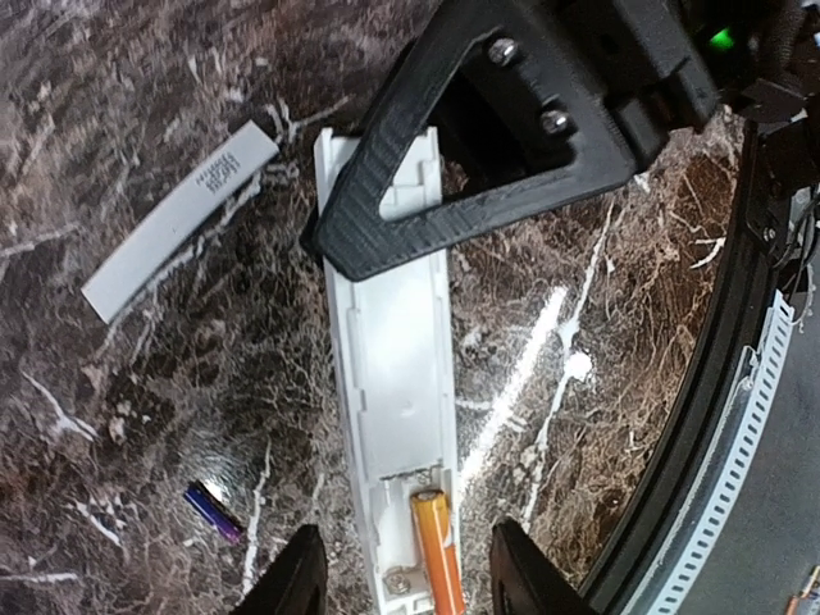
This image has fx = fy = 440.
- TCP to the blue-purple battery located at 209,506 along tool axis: 94 millimetres
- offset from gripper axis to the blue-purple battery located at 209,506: 114 millimetres left; 109 millimetres down
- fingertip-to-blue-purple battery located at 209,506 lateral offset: 114 millimetres left
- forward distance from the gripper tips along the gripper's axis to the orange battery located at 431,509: 22 millimetres
